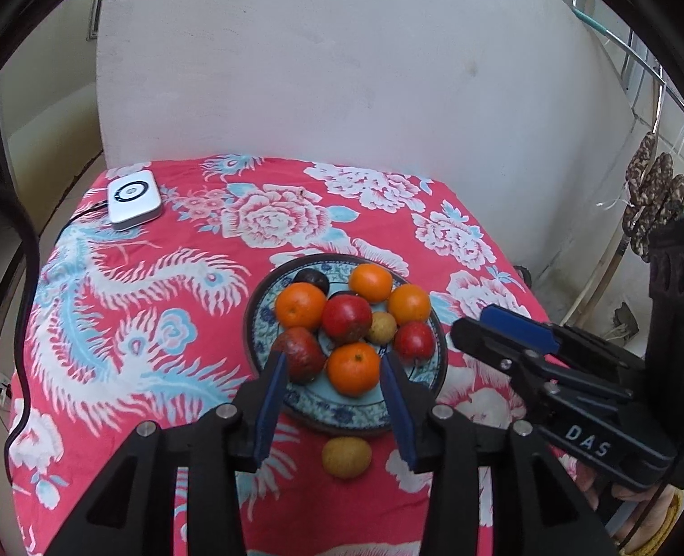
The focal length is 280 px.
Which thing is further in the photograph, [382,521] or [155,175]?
[155,175]

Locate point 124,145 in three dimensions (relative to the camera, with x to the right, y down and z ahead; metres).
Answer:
(-0.286, -0.181, 0.249)

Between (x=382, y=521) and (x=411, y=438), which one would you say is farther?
(x=382, y=521)

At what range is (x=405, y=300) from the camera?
0.20 m

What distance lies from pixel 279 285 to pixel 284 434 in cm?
10.7

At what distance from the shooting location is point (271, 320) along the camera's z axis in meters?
0.19

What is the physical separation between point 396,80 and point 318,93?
11.2 centimetres

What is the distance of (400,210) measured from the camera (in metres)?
0.34

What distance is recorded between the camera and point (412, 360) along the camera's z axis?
0.18 m

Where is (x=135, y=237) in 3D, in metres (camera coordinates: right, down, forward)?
(-0.191, -0.040, 0.203)

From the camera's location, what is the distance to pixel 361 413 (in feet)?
0.51

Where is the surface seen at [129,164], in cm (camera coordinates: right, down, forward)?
(-28.9, -16.1, 27.1)

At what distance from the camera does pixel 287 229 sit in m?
0.27

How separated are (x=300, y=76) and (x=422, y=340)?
1.064ft

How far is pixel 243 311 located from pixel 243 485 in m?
0.12

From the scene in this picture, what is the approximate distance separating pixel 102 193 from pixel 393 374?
1.205 feet

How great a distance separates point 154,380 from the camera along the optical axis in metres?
0.14

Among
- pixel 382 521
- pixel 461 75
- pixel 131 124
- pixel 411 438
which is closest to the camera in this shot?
pixel 411 438

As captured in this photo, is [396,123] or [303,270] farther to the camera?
[396,123]

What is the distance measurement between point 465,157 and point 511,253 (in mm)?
446

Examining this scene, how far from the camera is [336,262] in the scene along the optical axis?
0.23m

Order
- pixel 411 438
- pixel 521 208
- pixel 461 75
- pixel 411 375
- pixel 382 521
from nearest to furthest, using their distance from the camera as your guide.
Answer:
pixel 411 438 < pixel 382 521 < pixel 411 375 < pixel 461 75 < pixel 521 208

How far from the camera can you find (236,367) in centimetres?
16.1
